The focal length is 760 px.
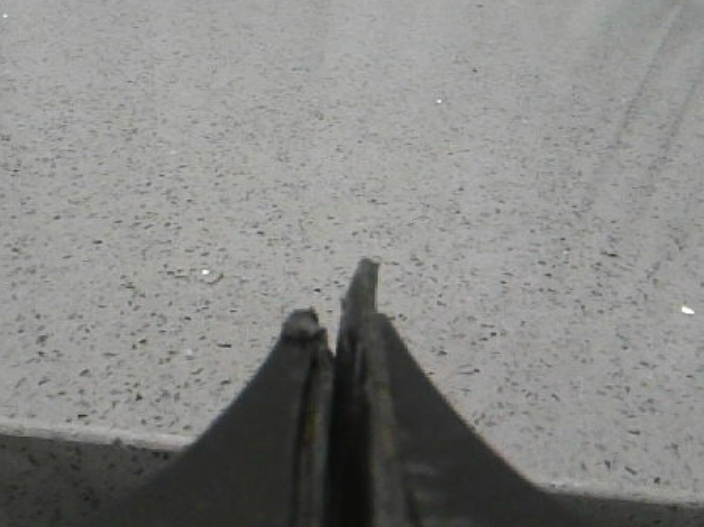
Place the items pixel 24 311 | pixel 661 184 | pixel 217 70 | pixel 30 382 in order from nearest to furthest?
pixel 30 382, pixel 24 311, pixel 661 184, pixel 217 70

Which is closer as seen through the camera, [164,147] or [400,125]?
[164,147]

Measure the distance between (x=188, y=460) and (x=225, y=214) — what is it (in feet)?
0.69

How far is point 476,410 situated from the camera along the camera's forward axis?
0.692 feet

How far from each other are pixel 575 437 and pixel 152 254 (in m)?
0.14

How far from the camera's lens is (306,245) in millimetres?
269

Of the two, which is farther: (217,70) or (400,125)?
(217,70)

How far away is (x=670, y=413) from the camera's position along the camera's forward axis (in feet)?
0.72

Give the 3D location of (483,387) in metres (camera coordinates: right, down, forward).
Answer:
(0.037, 0.034, 0.219)

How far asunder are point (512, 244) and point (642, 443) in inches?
3.77

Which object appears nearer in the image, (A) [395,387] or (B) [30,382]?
(A) [395,387]

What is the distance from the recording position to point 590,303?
25.8cm

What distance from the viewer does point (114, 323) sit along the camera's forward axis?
22.4cm

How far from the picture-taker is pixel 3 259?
0.24m

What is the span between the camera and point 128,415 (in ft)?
0.64

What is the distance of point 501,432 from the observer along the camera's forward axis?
0.21 meters

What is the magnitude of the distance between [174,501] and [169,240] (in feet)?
0.66

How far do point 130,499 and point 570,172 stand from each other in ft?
1.00

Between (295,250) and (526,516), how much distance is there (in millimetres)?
201

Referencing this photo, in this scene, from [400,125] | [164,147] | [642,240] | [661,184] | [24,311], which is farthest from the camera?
[400,125]

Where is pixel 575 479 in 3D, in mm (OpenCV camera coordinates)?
(55, 53, 195)

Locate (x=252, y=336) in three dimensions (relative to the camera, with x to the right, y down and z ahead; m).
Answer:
(-0.029, 0.021, 0.226)

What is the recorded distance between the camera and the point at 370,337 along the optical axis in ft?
0.35
